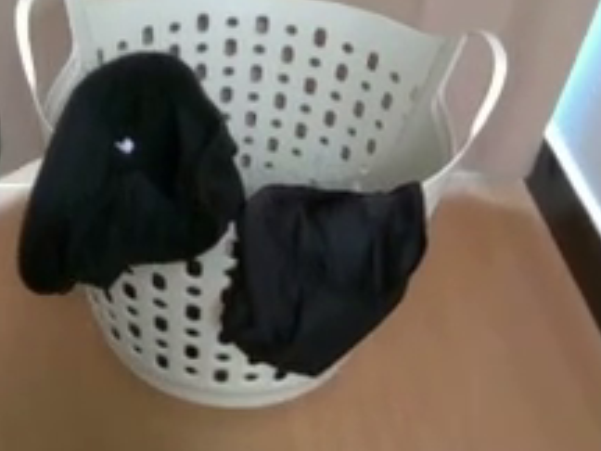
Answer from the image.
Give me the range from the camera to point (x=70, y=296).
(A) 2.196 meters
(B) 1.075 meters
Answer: (B) 1.075 meters
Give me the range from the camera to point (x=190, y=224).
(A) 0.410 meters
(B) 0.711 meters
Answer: (B) 0.711 meters
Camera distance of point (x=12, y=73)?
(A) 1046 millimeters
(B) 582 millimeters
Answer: (A) 1046 millimeters
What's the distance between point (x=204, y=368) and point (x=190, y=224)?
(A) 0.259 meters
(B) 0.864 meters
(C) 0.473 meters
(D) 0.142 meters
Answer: (A) 0.259 meters
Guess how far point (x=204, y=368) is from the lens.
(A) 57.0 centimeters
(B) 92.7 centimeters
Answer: (B) 92.7 centimeters
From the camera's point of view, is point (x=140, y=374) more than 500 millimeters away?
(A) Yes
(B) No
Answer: (A) Yes
